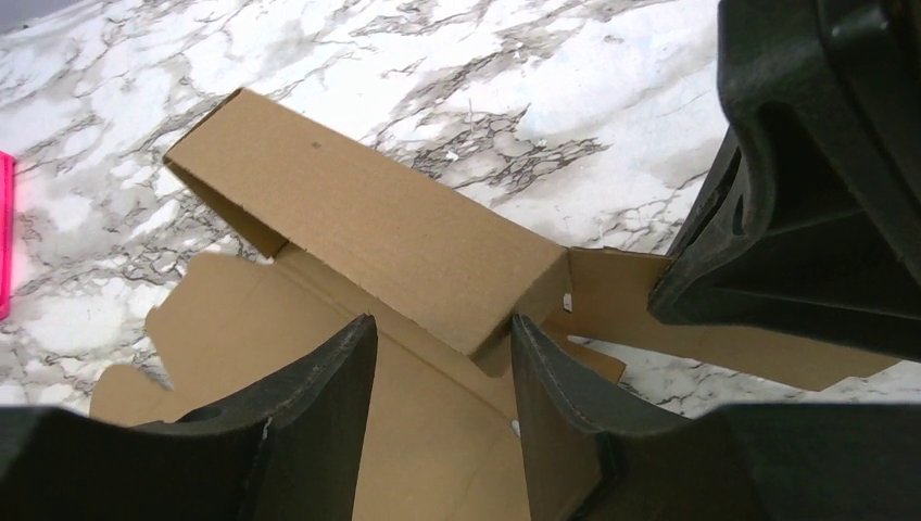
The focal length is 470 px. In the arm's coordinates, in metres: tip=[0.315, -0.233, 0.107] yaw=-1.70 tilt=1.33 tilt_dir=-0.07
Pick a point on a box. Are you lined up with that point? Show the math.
Box: at (388, 249)
Spot straight below the gripper: (442, 325)
Gap right in the image ~ -0.017 m
Gap up in the image ~ 0.026 m
Image right, in the arm's axes = (cos(yaw), sin(yaw)) = (cos(-1.70), sin(-1.70)) = (-0.129, -0.992)
Image up, in the arm's axes = (-sin(yaw), cos(yaw)) = (0.992, -0.129)
Move = gap right * image right + gap up * image up = -0.017 * (-0.129, -0.992) + 0.026 * (0.992, -0.129) = (0.028, 0.014) m
Target = tip + move = (0.315, -0.233) + (0.028, 0.014) = (0.343, -0.219) m
Distance to move = sqrt(0.028**2 + 0.014**2) = 0.031 m
Lined up (within 0.02 m)? 0.031 >= 0.02, so no
